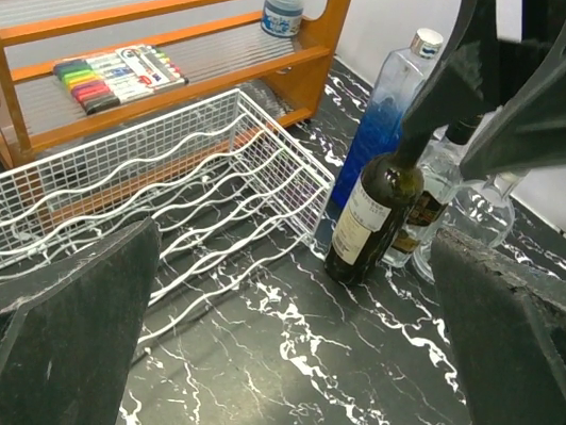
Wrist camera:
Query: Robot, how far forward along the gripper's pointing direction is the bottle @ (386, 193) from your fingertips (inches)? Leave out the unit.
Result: 9.1
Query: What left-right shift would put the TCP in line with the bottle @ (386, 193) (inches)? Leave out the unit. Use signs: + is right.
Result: 4.0
